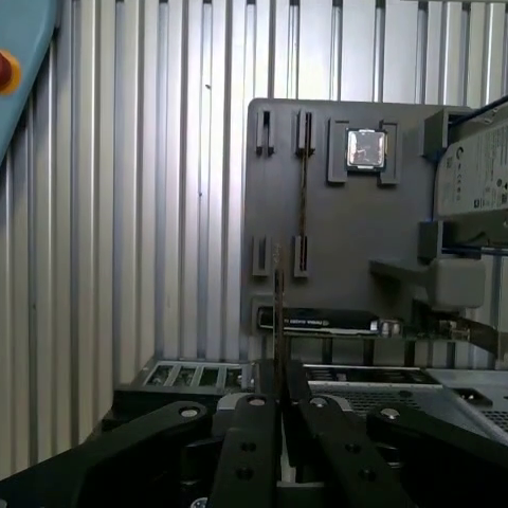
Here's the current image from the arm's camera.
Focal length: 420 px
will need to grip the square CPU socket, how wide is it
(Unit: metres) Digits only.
0.034
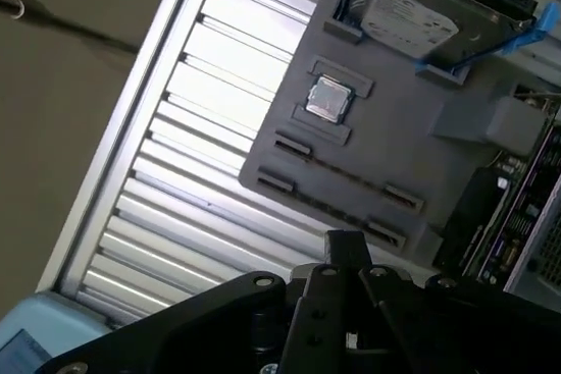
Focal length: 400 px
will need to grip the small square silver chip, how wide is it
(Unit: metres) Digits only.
0.037
